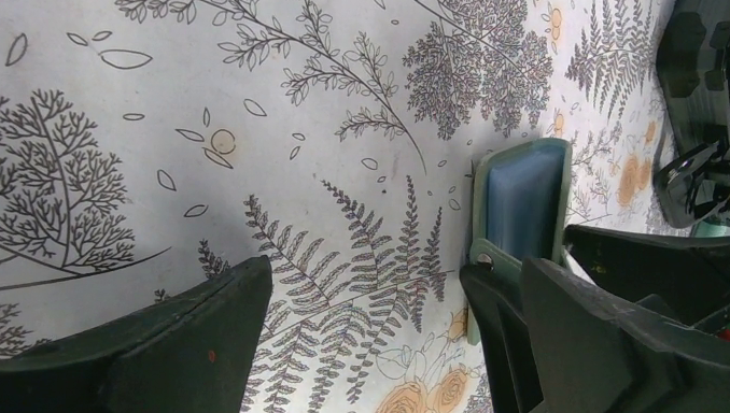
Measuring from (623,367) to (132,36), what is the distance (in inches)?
5.14

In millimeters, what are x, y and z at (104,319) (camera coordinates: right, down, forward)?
(-68, 30, 127)

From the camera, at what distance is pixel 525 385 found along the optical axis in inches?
7.08

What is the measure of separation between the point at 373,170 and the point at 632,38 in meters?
0.267

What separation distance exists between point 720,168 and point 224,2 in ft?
1.603

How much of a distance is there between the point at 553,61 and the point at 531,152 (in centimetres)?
6.4

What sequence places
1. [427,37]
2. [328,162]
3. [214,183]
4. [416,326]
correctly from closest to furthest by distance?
[214,183], [328,162], [427,37], [416,326]

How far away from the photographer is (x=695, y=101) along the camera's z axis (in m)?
0.370

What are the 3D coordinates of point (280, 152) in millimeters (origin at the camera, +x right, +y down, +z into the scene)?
(-27, -17, 152)

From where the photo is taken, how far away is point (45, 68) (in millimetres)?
109

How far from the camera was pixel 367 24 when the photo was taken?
165 millimetres

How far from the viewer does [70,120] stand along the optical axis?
0.372 ft

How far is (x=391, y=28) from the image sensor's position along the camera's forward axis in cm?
17.2

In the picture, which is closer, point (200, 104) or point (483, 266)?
point (200, 104)

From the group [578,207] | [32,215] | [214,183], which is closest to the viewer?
[32,215]

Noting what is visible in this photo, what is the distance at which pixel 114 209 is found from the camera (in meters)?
0.123

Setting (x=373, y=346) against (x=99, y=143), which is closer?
(x=99, y=143)

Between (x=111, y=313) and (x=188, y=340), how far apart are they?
0.046 meters

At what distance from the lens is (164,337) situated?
0.086 metres

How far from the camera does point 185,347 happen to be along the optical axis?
93mm

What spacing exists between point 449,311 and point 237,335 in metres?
0.136

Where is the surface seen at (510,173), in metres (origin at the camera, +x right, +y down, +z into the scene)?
(0.072, -0.016, 0.222)

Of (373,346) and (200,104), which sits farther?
(373,346)
